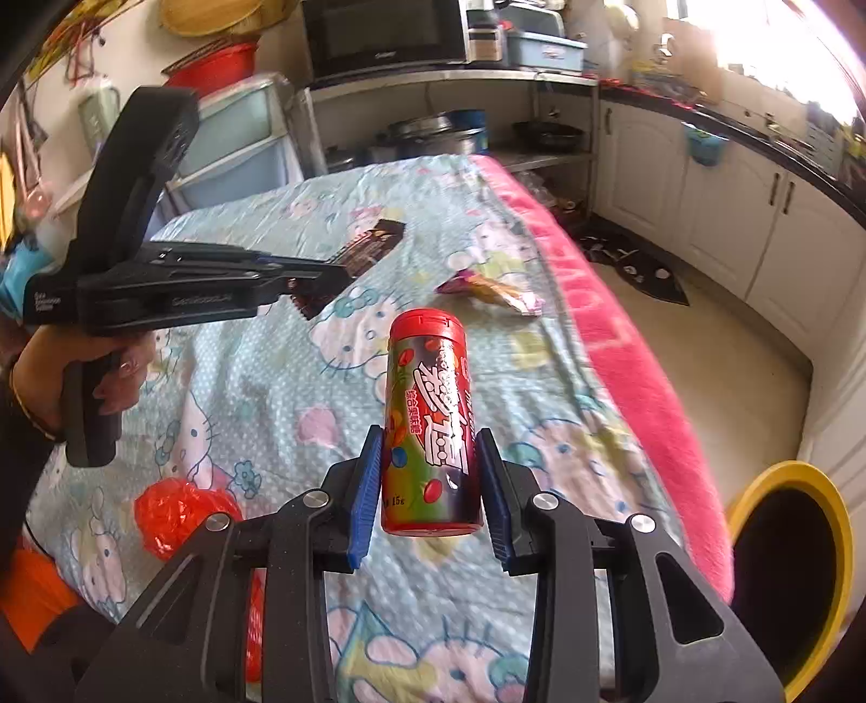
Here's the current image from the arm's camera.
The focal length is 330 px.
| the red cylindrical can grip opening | 3.1 cm |
